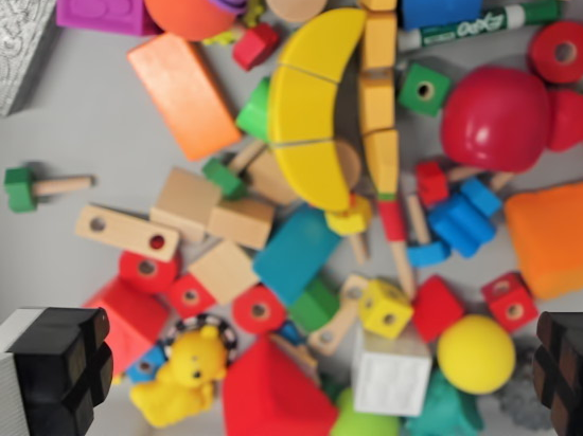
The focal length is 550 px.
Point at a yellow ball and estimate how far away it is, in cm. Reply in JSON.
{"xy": [476, 353], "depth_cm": 41.2}
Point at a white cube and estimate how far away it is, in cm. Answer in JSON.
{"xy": [391, 379], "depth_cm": 42.4}
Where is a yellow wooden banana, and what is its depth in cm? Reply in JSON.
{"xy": [307, 108], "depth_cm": 35.6}
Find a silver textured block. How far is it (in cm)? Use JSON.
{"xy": [23, 17], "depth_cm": 38.1}
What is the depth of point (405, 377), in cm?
42.3
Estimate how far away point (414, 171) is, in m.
0.426
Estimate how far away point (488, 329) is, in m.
0.422
